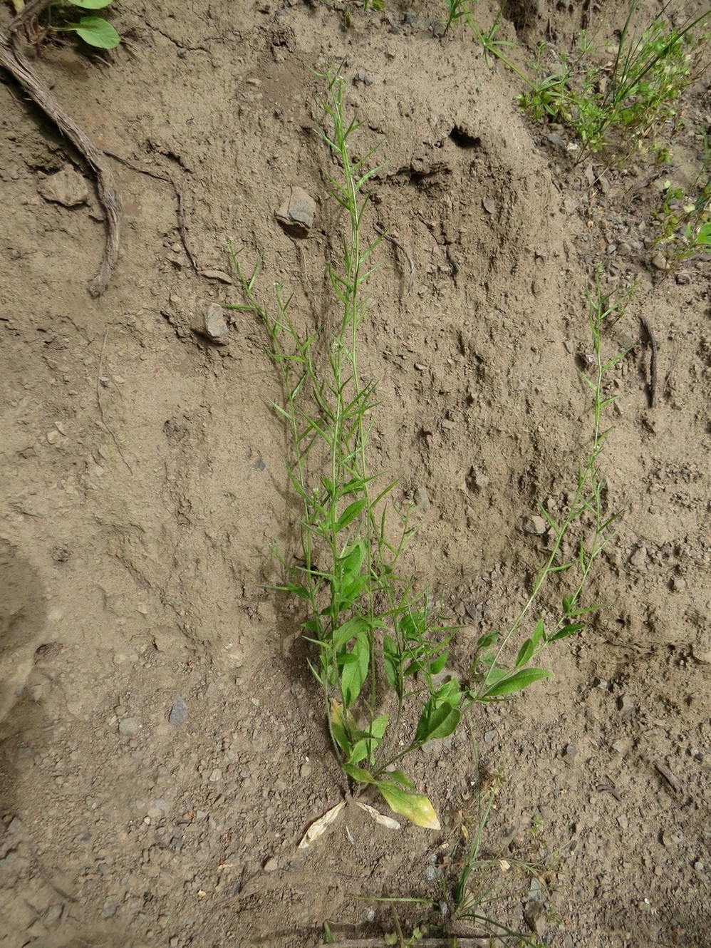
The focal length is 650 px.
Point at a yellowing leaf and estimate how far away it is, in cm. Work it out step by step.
Location: (410, 806)
Edges: (377, 784), (440, 827)
Span in the image = √((440 − 377)² + (827 − 784)²) = 76 px
True span ≈ 4.3 cm
Distance = focal length × true span / span in the image = 650 × 4.3 / 76 = 36.8 cm
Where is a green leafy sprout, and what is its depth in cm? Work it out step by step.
Location: (372, 527)
Edges: (320, 78), (434, 823)
Span in the image = √((434 − 320)² + (823 − 78)²) = 754 px
True span ≈ 46.0 cm
Distance = focal length × true span / span in the image = 650 × 46.0 / 754 = 39.7 cm
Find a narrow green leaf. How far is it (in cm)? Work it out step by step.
Location: (355, 669)
Edges: (346, 706), (363, 632)
Span in the image = √((363 − 346)² + (706 − 632)²) = 76 px
True span ≈ 4.3 cm
Distance = focal length × true span / span in the image = 650 × 4.3 / 76 = 36.8 cm
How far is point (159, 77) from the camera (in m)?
0.383
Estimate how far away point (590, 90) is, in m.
0.462
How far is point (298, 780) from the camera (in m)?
0.396
